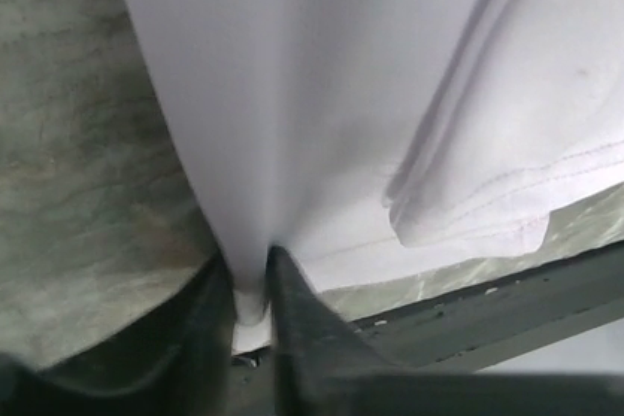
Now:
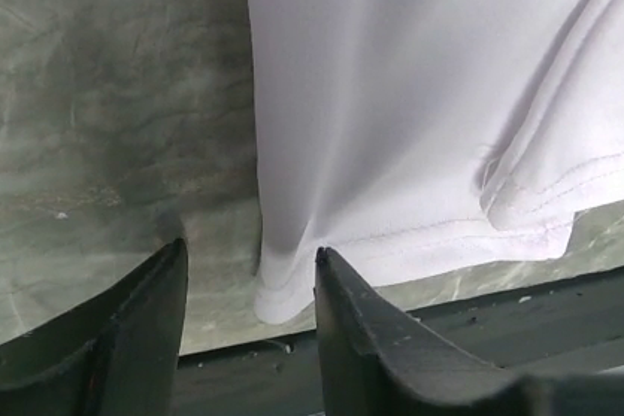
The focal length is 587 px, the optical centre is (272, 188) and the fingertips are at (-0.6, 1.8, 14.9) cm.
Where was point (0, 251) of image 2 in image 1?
out of view
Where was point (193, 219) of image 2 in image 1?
[136, 272]
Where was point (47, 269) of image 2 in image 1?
out of view
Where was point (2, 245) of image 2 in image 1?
out of view
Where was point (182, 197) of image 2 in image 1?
[121, 256]
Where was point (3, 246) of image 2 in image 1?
out of view
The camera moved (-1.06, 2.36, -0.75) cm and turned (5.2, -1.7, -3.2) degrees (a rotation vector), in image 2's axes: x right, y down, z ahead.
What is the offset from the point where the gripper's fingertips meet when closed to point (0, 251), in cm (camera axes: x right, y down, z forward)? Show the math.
Same point in image 1: out of view, so can't triangulate
Depth by eye ≈ 13.6 cm
Right of the camera = (x - centre x) × depth / focal length = (0 - 272) × 13.6 / 587 = -6.3 cm
Down from the camera = (y - centre y) × depth / focal length = (251 - 188) × 13.6 / 587 = 1.5 cm
From the fingertips = (right, down, depth) - fingertips = (-6.3, 1.5, 13.6) - (-0.6, 1.8, 14.9) = (-5.7, -0.3, -1.3) cm
Between the fingers? no
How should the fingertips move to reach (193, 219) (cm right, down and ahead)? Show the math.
Same point in image 1: (136, 272)
Lens distortion: small
Corrected for the turn = (136, 272) rotated by (-5.2, 1.7, 3.2) degrees = (146, 319)
Shift in y = 319 - 219 = 100 px
Pixels from centre = 319 - 188 = 131 px
Depth = (focal length × move down - pixels from centre × move ahead) / shift = (587 × 2.36 - 131 × (-0.75)) / 100 = (1385.32 - (-98.25)) / 100 = 1483.57 / 100 = 14.8 cm
Right of the camera = (x - centre x) × depth / focal length = (193 - 272) × 14.8 / 587 = -2.0 cm
Down from the camera = (y - centre y) × depth / focal length = (219 - 188) × 14.8 / 587 = 0.8 cm
From the fingertips = (right, down, depth) - fingertips = (-2.0, 0.8, 14.8) - (-0.6, 1.8, 14.9) = (-1.4, -1.0, -0.1) cm
Between the fingers? maybe
